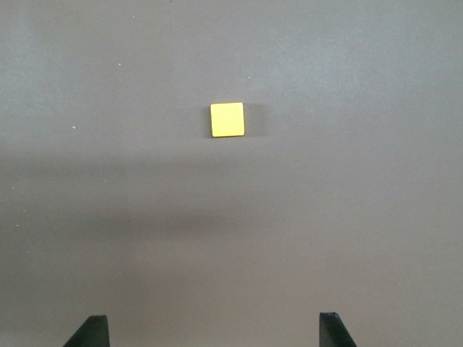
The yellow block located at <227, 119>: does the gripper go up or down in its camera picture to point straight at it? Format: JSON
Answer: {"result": "up"}
